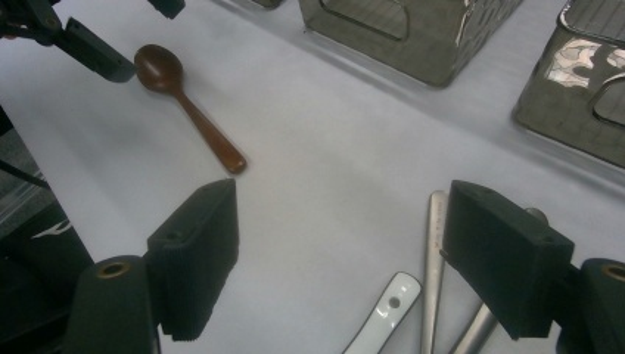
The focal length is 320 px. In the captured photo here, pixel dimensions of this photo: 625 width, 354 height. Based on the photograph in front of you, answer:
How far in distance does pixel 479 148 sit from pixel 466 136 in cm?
1.2

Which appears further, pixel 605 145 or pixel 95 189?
pixel 95 189

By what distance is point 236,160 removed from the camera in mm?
242

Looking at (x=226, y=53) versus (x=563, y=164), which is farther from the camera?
(x=226, y=53)

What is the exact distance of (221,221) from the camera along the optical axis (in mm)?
83

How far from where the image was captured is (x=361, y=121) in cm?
24.4

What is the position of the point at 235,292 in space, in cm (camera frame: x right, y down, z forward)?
(-4.9, 7.4, 20.3)

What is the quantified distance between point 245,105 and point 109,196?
13.3 cm

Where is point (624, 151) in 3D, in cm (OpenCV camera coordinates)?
(17.6, -1.5, 17.9)

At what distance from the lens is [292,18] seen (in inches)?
12.38

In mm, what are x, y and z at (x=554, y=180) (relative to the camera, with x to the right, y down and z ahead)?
(149, 2, 196)

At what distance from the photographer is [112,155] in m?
0.278

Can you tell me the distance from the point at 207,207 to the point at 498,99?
0.228 metres

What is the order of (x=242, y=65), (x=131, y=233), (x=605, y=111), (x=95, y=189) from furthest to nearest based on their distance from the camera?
1. (x=242, y=65)
2. (x=95, y=189)
3. (x=131, y=233)
4. (x=605, y=111)

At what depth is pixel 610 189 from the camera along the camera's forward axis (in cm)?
18.7

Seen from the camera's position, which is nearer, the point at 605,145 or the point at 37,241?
the point at 605,145

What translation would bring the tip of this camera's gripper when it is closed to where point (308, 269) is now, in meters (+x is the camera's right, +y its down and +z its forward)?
(-0.011, 0.051, 0.089)

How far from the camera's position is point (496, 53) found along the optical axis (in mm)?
247

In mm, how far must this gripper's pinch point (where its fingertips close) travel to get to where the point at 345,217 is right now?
102

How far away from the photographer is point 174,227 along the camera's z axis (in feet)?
0.234

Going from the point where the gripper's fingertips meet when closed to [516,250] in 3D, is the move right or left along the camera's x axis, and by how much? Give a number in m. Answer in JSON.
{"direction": "right", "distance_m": 0.037}

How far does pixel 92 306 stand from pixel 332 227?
164 mm

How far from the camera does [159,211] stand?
9.55 inches

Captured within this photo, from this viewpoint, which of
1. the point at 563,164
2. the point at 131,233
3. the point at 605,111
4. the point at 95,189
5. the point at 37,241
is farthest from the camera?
the point at 37,241

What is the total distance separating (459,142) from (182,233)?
20.2 cm

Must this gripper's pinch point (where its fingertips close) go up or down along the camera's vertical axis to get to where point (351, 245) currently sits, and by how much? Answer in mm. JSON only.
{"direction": "down", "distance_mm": 37}

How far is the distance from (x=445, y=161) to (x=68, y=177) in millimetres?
308
